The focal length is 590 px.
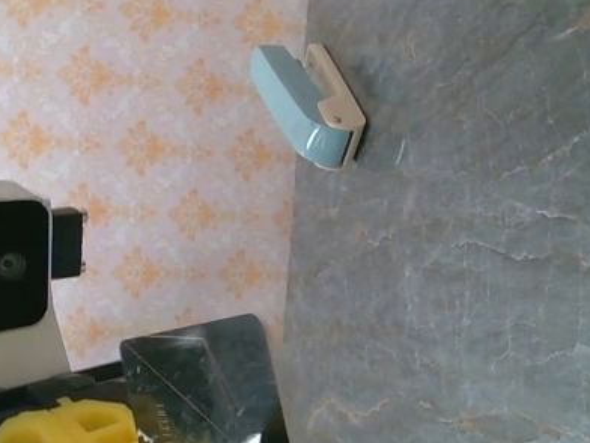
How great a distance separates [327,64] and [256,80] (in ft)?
0.22

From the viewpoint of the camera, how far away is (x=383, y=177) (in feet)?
1.45

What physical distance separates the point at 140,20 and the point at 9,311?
521 millimetres

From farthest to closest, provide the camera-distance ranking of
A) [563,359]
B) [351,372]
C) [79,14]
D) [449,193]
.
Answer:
1. [79,14]
2. [351,372]
3. [449,193]
4. [563,359]

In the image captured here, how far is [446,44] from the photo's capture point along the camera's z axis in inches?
14.57

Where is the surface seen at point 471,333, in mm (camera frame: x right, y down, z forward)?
(97, 62, 330)

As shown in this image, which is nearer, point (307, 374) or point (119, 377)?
point (119, 377)

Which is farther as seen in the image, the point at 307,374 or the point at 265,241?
the point at 265,241

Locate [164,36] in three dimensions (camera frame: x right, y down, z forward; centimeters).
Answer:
(-14.0, -19.6, 63.6)

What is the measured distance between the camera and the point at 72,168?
0.62 m

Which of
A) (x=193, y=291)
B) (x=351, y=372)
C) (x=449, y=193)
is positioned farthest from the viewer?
(x=193, y=291)

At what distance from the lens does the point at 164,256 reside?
0.66 metres

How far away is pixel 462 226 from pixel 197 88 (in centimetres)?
39.6

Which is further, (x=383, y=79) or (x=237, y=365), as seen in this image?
(x=383, y=79)

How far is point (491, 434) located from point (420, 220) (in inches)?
5.44

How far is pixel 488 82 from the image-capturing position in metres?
0.33

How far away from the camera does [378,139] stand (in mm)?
449

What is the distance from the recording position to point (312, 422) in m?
0.55

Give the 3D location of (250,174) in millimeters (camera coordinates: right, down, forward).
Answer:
(-51, -53, 676)

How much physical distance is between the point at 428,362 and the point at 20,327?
0.26m

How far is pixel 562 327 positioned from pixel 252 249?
450 millimetres

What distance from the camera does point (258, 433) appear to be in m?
0.09

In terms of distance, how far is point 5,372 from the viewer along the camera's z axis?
0.17 metres
